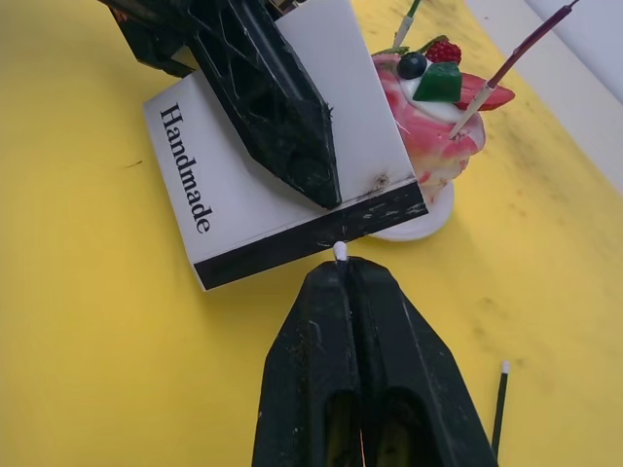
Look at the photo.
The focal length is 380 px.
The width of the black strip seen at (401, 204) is 0.011 m.
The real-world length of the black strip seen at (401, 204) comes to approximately 0.086 m.
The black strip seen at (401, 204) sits 0.121 m from the camera.
